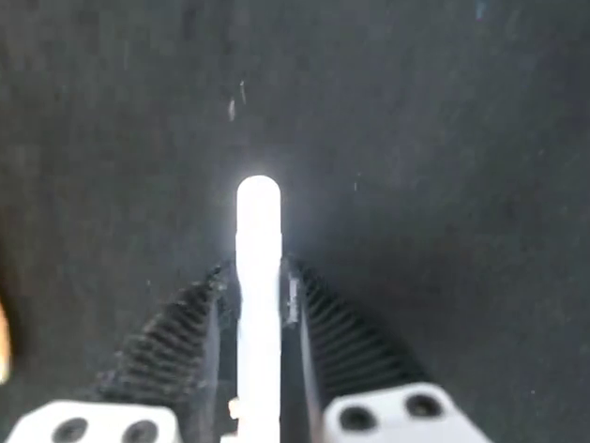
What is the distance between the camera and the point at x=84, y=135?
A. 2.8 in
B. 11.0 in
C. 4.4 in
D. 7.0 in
C. 4.4 in

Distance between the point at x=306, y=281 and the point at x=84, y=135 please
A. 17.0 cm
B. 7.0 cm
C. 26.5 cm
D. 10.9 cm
B. 7.0 cm

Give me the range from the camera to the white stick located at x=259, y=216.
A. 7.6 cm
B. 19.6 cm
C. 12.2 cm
C. 12.2 cm

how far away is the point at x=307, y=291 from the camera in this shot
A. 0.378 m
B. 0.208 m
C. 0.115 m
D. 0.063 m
C. 0.115 m

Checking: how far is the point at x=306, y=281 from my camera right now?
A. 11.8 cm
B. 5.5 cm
A. 11.8 cm

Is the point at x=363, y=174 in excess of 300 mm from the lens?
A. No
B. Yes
A. No

